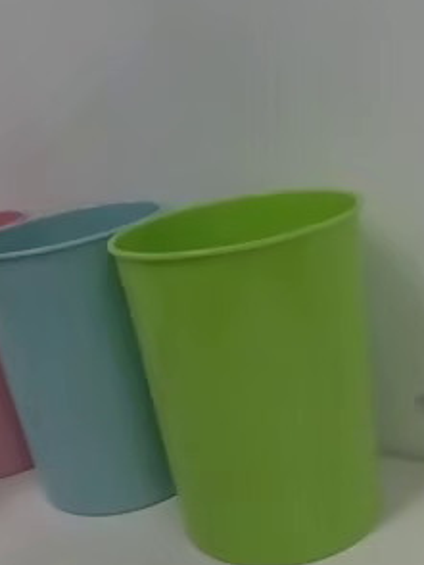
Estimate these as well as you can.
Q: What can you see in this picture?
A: Three plastic bins, one green, one blue and one pink that is mostly out of view, stand in a row on a pale surface against a plain light wall.
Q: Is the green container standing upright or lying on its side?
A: Standing upright
Q: Find which of the surface at (119, 175) and the lime green bin seen at (258, 371) lies farther from the camera.
A: the surface at (119, 175)
Q: How far off is the surface at (167, 116) from whoever took this picture?
A: roughly 638 millimeters
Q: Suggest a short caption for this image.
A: Colourful plastic bins in a row
